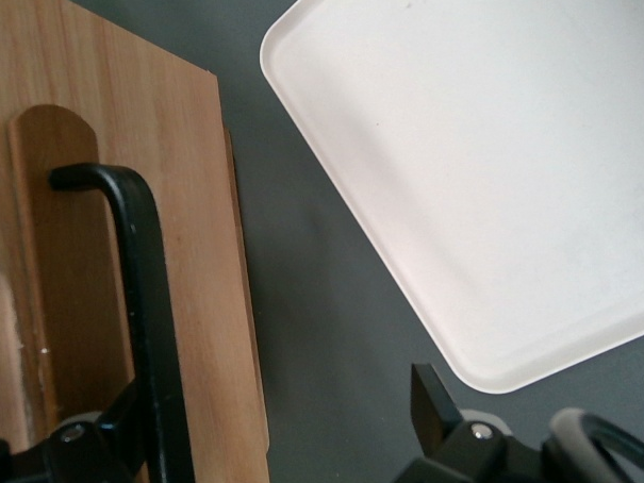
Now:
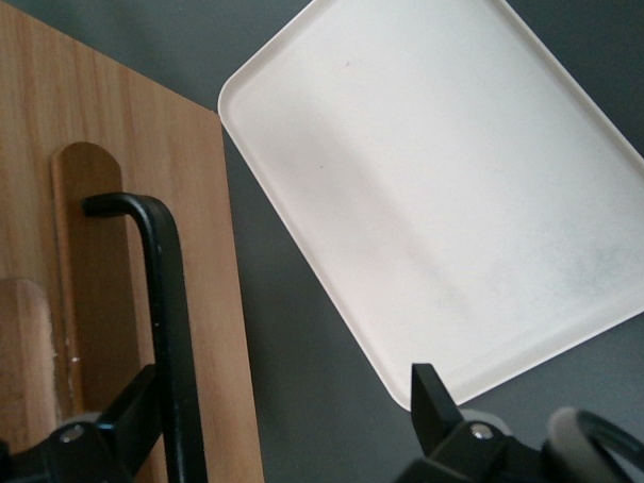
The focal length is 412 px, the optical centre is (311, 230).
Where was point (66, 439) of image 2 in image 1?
on the gripper
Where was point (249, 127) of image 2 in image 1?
[295, 79]
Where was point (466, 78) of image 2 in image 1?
[553, 17]
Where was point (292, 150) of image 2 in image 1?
[344, 105]
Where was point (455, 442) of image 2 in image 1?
on the gripper
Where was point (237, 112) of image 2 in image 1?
[282, 62]
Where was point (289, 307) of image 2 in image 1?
[338, 277]
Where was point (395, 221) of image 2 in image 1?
[462, 184]
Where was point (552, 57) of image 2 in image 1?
out of view
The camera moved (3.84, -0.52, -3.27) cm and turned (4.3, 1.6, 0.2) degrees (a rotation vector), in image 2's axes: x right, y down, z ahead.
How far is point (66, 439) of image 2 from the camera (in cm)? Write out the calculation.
In image 1: it moves with the camera, so can't triangulate
Depth: about 9.6 cm
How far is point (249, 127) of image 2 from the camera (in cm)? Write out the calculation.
In image 1: (295, 79)
Lens distortion: small
Corrected for the turn = (295, 79) rotated by (-4.3, -1.6, -0.2) degrees = (284, 113)
Disparity in x = 284 - 249 = 35 px
Pixels from centre = 284 - 311 = -27 px
Depth = (focal length * move right - pixels from centre * move ahead) / disparity = (412 * 3.84 - (-27) * (-3.27)) / 35 = (1582.08 - 88.29) / 35 = 1493.79 / 35 = 42.7 cm
